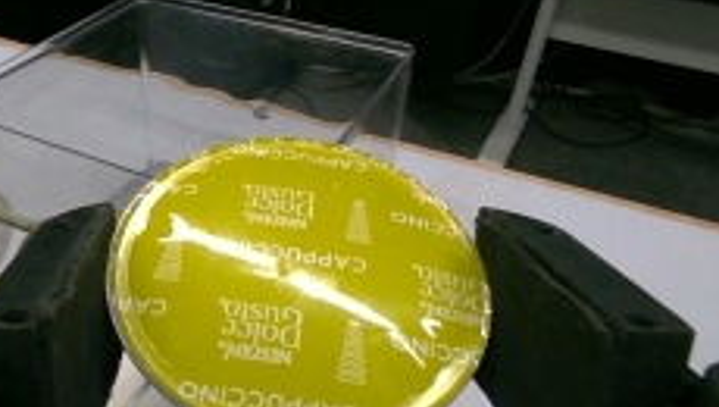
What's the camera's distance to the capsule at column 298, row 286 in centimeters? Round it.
9 cm
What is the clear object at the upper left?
A transparent plastic box
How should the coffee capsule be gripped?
Gently by its sides, without puncturing the foil
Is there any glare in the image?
Yes, a bright streak on the shiny lid
